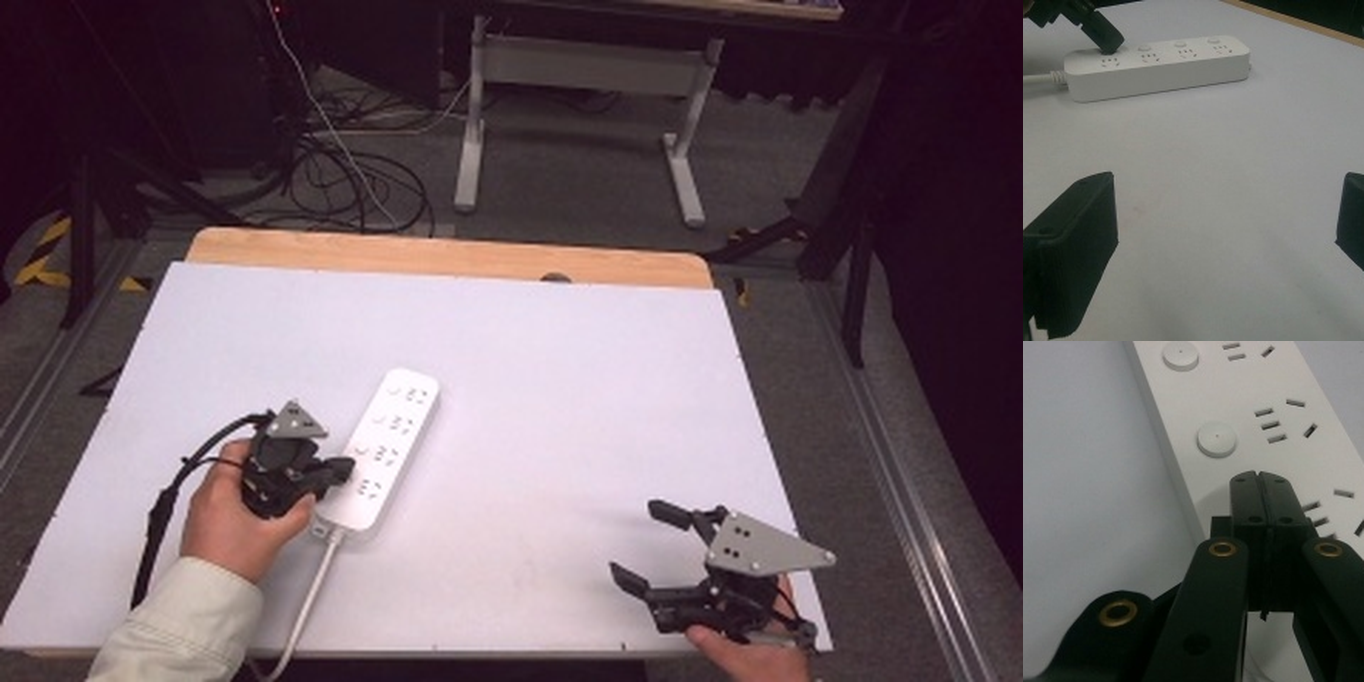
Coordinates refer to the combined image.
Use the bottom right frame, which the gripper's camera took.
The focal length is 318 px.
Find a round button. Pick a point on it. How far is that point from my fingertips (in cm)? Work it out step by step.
Where the fingertips would meet: at (1264, 534), depth: about 11.2 cm
Round button: at (1216, 438), depth: about 11.6 cm
Forward = object depth - fingertip depth = 11.6 - 11.2 = 0.4 cm
Right of the fingertips: about -1.7 cm
Down from the fingertips: about -3.5 cm
Total distance = sqrt(forward^2 + right^2 + down^2) = sqrt(0.4^2 + (-1.7)^2 + (-3.5)^2) = 3.9 cm
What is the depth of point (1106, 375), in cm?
16.2
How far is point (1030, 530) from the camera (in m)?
0.129
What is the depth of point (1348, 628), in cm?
5.4
